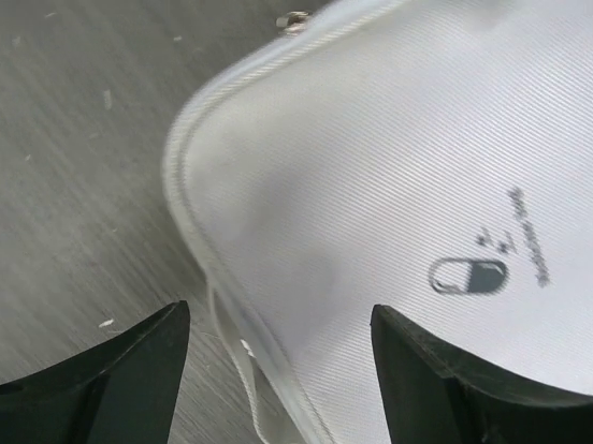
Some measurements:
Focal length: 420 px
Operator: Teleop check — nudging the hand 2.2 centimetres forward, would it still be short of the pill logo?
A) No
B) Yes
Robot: B) Yes
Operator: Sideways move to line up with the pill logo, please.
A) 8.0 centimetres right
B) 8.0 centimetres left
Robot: A) 8.0 centimetres right
